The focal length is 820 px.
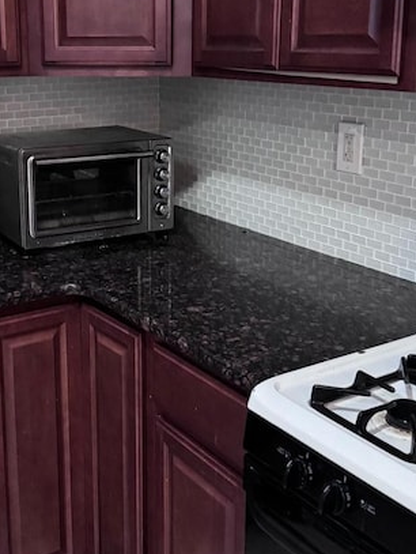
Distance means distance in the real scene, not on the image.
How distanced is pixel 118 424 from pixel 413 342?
0.69m

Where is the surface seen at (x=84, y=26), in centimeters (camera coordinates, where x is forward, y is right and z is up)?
(198, -30, 62)

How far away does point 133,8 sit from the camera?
1947mm

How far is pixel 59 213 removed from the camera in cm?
208

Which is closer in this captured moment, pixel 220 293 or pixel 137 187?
pixel 220 293

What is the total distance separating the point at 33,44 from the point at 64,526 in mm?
1204

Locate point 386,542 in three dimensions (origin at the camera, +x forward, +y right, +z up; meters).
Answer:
(1.17, 0.23, -0.35)

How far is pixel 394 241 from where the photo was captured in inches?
75.8

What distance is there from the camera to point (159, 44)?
195cm

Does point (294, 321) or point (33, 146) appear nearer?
point (294, 321)

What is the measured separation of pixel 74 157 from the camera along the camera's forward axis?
2.04 m

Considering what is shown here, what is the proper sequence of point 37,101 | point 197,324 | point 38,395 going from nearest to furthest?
point 197,324, point 38,395, point 37,101

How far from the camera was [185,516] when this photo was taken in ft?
5.68

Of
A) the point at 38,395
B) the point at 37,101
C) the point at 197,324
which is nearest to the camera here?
the point at 197,324

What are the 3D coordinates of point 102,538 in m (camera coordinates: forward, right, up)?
(2.08, -0.26, -0.64)

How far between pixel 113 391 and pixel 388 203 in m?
0.76

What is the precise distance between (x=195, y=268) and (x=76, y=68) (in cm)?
58

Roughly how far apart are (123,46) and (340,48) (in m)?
0.63

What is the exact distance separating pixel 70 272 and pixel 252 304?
1.54ft

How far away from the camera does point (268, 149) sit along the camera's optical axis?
87.2 inches

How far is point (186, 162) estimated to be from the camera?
2.52 metres

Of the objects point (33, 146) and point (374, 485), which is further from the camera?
point (33, 146)

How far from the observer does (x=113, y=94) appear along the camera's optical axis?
99.0 inches
